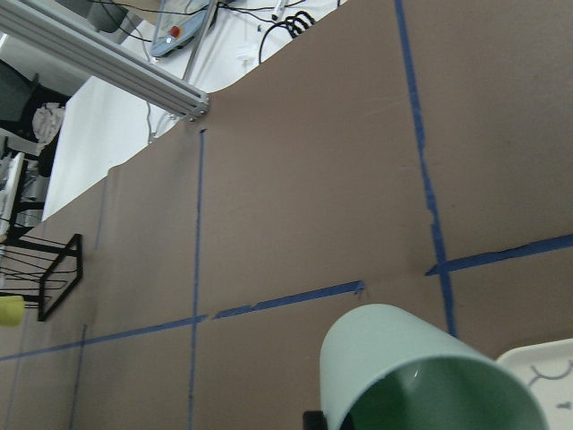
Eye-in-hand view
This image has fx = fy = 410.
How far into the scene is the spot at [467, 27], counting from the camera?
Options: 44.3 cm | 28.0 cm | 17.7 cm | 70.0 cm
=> 44.3 cm
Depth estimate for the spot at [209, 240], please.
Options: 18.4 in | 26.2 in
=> 26.2 in
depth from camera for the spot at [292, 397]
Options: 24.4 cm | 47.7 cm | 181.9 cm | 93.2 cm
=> 47.7 cm
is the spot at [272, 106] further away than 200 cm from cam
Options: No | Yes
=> No
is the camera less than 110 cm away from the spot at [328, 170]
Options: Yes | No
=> Yes
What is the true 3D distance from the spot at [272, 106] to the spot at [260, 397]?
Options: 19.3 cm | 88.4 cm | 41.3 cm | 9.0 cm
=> 41.3 cm
